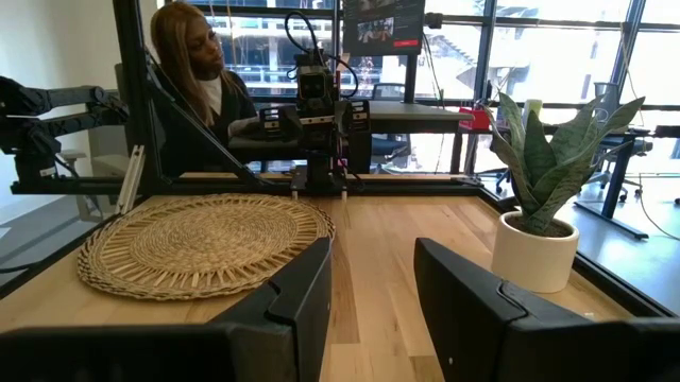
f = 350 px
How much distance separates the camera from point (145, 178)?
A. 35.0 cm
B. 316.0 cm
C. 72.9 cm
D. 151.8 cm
C
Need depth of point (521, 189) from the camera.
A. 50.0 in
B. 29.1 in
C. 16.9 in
C
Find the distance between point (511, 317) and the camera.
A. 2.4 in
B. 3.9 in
A
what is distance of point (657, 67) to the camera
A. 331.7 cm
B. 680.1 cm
A
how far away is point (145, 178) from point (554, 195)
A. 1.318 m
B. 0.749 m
B
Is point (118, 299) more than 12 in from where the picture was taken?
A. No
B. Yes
B
